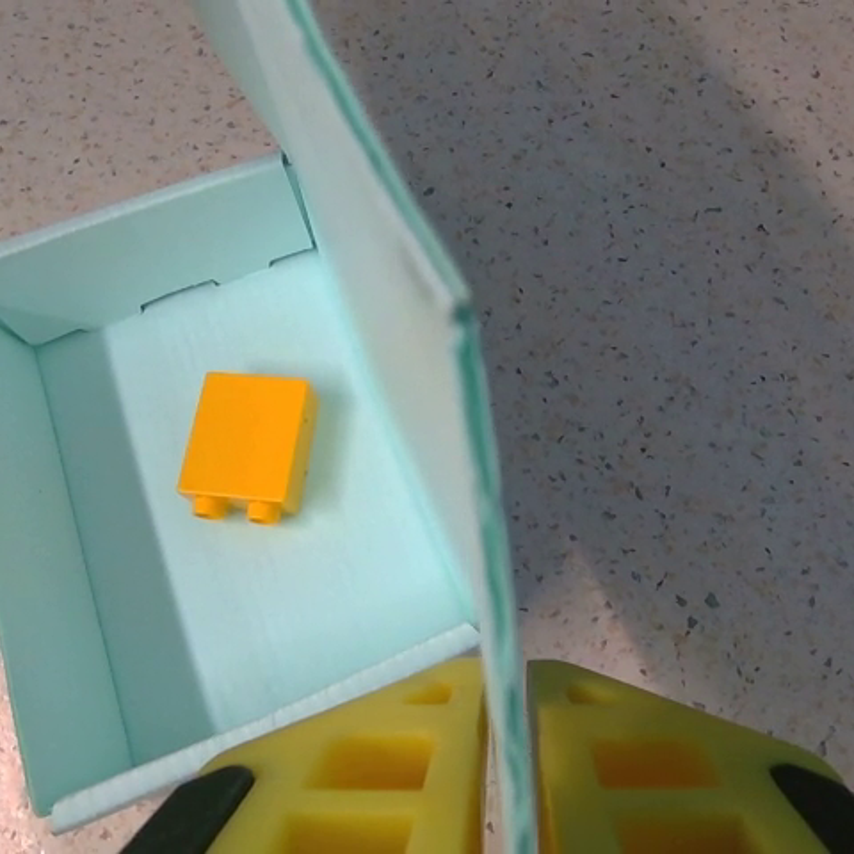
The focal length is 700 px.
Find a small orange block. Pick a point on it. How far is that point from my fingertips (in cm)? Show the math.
Where the fingertips would meet: at (507, 692), depth ≈ 9.3 cm
Small orange block: at (255, 422), depth ≈ 20.4 cm
Ahead = object depth − fingertip depth = 20.4 − 9.3 = 11.1 cm
Right of the fingertips ≈ -7.2 cm
Down from the fingertips ≈ -3.8 cm
Distance = √(ahead² + right² + down²) = √(11.1² + (-7.2)² + (-3.8)²) = 13.8 cm
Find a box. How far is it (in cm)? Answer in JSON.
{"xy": [168, 636], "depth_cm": 19.7}
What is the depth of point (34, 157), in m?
0.259
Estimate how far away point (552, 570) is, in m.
0.206
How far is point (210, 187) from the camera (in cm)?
20.6
